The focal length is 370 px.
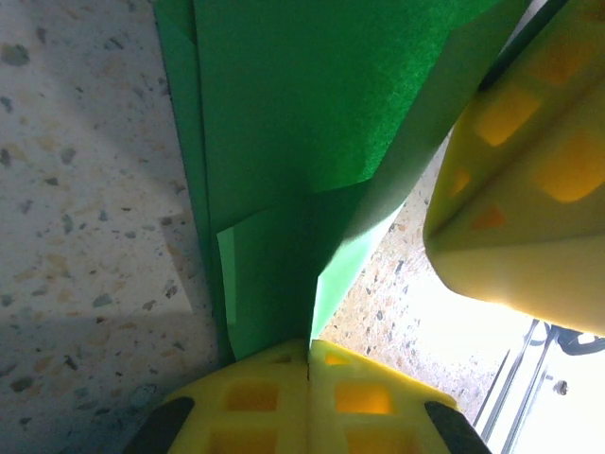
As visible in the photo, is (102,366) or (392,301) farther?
(392,301)

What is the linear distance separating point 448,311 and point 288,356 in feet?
0.300

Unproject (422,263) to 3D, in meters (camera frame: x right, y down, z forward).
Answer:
(0.044, 0.013, 0.134)

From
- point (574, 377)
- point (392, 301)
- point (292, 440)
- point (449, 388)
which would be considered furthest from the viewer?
point (574, 377)

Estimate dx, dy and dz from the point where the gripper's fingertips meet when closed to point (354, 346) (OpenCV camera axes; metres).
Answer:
(0.015, 0.002, 0.018)

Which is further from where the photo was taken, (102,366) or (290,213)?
(290,213)

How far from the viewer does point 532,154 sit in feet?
0.194

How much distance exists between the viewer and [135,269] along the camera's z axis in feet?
0.228

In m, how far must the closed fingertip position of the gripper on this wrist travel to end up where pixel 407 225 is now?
0.060

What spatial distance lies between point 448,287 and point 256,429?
0.046 meters

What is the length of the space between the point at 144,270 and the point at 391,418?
5.1cm

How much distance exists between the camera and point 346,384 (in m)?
0.071

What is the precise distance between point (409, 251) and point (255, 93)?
0.078 metres

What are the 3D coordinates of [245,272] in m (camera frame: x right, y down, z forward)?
(-0.013, 0.010, 0.081)

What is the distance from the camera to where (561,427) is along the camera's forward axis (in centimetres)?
25.9

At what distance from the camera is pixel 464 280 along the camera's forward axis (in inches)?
2.77

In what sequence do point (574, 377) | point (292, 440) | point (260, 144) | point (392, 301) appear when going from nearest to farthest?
point (292, 440) → point (260, 144) → point (392, 301) → point (574, 377)

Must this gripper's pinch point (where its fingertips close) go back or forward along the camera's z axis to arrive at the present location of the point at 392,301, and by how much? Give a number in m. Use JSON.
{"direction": "forward", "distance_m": 0.030}

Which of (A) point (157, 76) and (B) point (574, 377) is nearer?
(A) point (157, 76)

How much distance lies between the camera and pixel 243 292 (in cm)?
8.2

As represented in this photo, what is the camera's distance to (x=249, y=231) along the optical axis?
8.1 centimetres

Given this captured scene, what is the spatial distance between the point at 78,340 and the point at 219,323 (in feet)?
0.089

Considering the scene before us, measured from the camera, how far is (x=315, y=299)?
0.081 metres

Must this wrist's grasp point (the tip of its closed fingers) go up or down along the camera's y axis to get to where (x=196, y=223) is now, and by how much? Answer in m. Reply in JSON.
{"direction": "up", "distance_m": 0.035}

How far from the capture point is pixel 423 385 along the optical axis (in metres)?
0.068

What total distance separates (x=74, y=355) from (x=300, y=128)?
6.4 cm

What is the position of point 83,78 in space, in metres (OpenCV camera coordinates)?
(-0.038, -0.025, 0.063)
